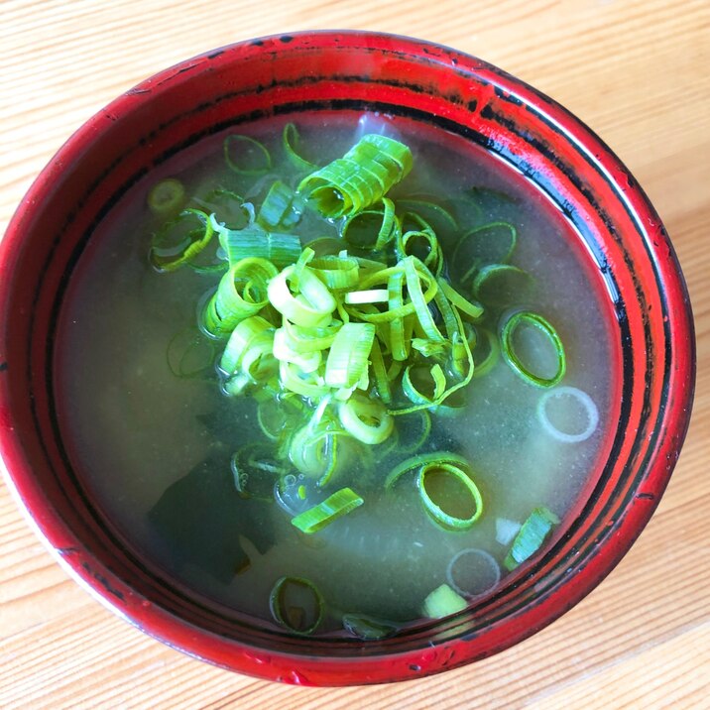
[INFO] the green onion ring at pixel (517, 360) width: 1.0 centimeters
[INFO] the sliced green onion at pixel (358, 177) longest visible dimension: 1.9 centimeters
[INFO] the miso soup est. width: 9.4 centimeters
[INFO] the green onion ring at pixel (517, 360) span: 1.5 centimeters
